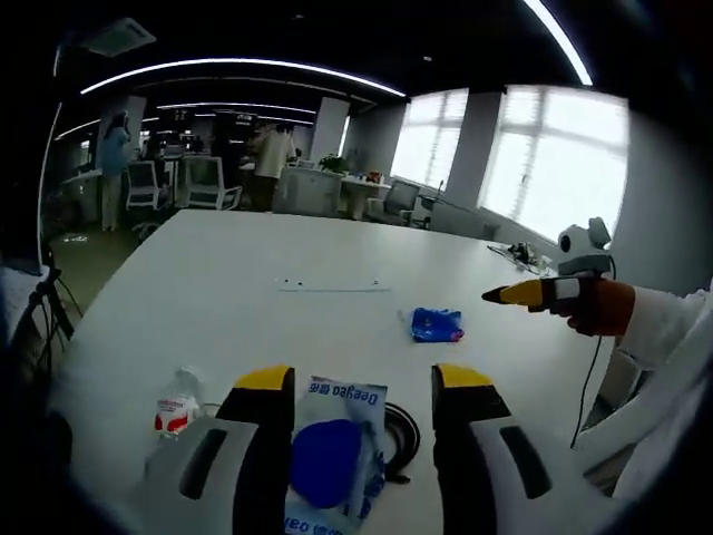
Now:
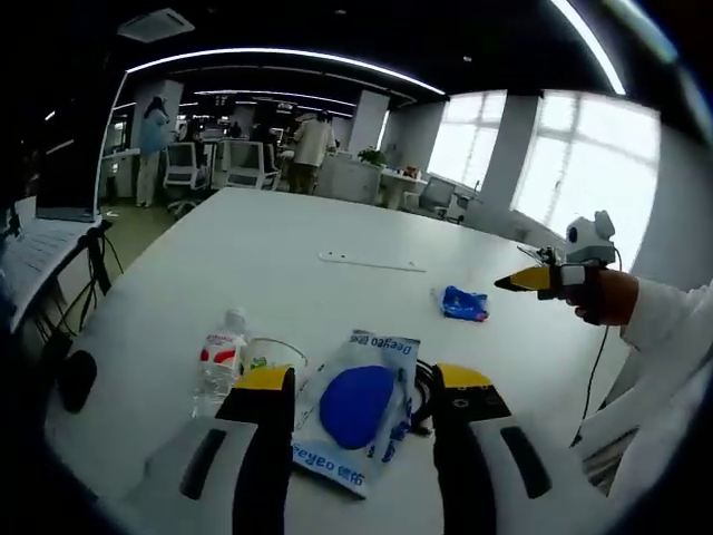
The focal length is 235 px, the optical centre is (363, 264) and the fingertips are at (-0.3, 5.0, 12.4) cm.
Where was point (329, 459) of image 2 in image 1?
[303, 519]
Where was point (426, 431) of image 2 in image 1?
[405, 479]
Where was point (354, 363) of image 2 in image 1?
[317, 417]
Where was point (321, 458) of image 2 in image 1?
[294, 520]
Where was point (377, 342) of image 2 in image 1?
[339, 391]
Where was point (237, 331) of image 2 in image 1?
[188, 393]
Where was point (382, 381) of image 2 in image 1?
[349, 436]
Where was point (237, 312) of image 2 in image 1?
[188, 369]
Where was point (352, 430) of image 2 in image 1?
[324, 489]
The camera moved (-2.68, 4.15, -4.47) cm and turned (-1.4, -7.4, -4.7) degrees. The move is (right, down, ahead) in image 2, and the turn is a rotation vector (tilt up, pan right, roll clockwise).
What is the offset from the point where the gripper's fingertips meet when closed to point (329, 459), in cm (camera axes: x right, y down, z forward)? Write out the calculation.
In image 1: (303, 519)
Lens distortion: too large to triangulate
Depth: about 17.0 cm
Right of the camera: about -3.3 cm
Down from the camera: about 19.0 cm
From the fingertips = (right, down, depth) - fingertips = (-3.3, 19.0, 17.0) - (-0.3, 5.0, 12.4) = (-3.0, 14.0, 4.6) cm
Would the fingertips close on that exact spot? no
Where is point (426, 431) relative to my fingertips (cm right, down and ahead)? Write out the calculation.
In image 1: (405, 479)
Lens distortion: too large to triangulate
Depth: about 22.8 cm
Right of the camera: about 7.7 cm
Down from the camera: about 20.5 cm
From the fingertips = (right, down, depth) - fingertips = (7.7, 20.5, 22.8) - (-0.3, 5.0, 12.4) = (8.0, 15.5, 10.4) cm
Would the fingertips close on that exact spot? no
